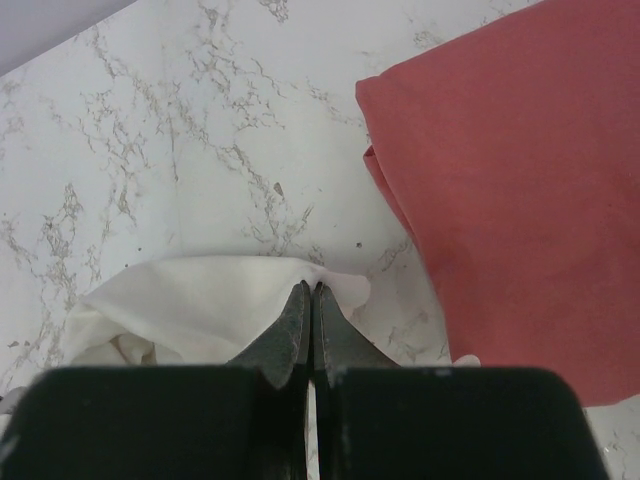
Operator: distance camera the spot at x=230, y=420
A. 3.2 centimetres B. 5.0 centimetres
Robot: A
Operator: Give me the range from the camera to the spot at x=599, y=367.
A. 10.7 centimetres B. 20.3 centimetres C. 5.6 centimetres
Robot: B
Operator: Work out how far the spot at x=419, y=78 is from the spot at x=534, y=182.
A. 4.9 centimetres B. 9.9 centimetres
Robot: B
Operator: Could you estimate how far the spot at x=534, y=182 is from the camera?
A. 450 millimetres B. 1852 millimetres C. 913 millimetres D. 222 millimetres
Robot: D
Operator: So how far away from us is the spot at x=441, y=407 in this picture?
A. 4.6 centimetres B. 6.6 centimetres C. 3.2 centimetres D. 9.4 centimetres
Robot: C
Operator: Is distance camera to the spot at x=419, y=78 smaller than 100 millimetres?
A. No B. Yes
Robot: A
